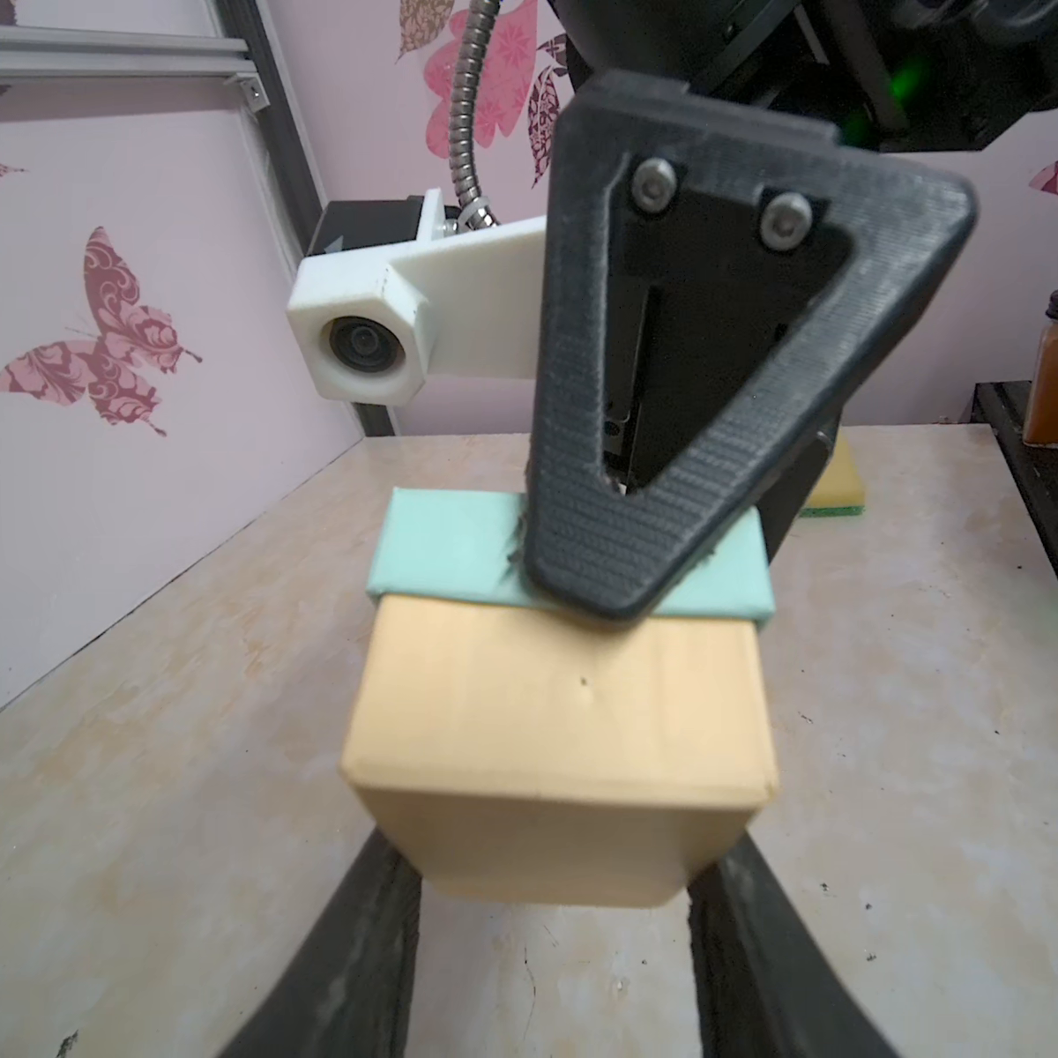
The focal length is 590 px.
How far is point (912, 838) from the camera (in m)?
0.255
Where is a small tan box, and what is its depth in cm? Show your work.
Location: (558, 755)
Endpoints: (347, 740), (776, 771)
Apparent size = sqrt((776 - 347)^2 + (771 - 740)^2) = 430 px
Real size: about 4.7 cm
Depth = focal length * real size / apparent size = 590 * 4.7 / 430 = 6.4 cm
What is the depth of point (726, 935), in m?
0.074
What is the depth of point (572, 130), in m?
0.094
